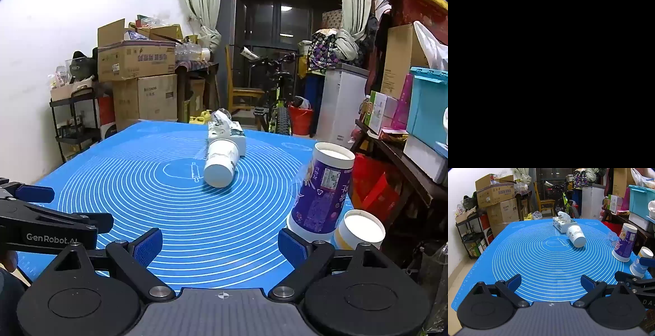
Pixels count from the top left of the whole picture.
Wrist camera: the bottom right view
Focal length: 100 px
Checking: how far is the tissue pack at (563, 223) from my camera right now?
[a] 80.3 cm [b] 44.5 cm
[b] 44.5 cm

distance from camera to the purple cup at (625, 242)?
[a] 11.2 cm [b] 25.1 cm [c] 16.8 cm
[b] 25.1 cm

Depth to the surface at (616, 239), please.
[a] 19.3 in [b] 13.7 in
[b] 13.7 in

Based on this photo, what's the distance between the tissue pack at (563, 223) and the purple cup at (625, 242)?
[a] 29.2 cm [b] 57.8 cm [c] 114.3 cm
[a] 29.2 cm

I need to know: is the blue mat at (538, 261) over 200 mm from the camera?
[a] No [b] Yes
[b] Yes

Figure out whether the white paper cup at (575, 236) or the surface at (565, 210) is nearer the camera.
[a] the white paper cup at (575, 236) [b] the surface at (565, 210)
[a] the white paper cup at (575, 236)

